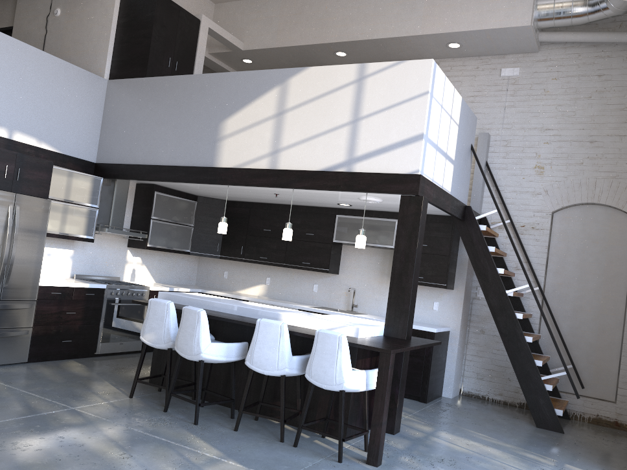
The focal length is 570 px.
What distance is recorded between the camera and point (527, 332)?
7.21 metres

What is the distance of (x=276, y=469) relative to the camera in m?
3.90

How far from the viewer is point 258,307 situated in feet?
18.4

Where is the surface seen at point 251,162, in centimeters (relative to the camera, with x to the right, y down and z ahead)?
(-67, -79, 627)

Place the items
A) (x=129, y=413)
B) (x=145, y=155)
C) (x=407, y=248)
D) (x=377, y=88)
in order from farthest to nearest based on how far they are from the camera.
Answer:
(x=145, y=155) → (x=377, y=88) → (x=407, y=248) → (x=129, y=413)

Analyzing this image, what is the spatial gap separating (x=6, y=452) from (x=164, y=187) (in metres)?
4.97

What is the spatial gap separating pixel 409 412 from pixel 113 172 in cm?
458

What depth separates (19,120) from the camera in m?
6.47

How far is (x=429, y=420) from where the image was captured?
592 cm

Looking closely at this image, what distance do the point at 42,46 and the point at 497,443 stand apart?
7786 mm

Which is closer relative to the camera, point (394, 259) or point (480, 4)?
point (394, 259)

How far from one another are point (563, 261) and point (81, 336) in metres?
5.96

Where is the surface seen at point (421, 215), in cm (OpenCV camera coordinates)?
(100, -18, 531)

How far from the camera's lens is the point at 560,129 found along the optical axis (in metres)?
7.41

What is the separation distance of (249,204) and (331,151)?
10.1ft

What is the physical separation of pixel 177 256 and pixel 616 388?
20.7 ft

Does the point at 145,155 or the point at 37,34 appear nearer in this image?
the point at 145,155

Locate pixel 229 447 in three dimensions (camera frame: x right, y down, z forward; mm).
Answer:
(-625, 1581, 4242)

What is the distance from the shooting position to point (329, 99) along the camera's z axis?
5903 mm

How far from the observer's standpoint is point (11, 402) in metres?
4.63

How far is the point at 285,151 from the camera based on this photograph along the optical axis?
608 centimetres

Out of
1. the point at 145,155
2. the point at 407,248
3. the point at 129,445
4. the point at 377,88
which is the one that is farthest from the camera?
the point at 145,155

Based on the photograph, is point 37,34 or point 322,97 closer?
point 322,97
